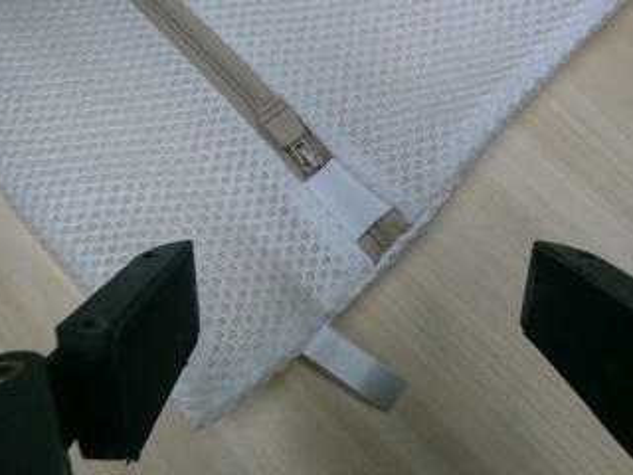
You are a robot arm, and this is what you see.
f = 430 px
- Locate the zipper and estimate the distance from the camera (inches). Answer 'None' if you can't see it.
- (x=222, y=68), 5.9 in
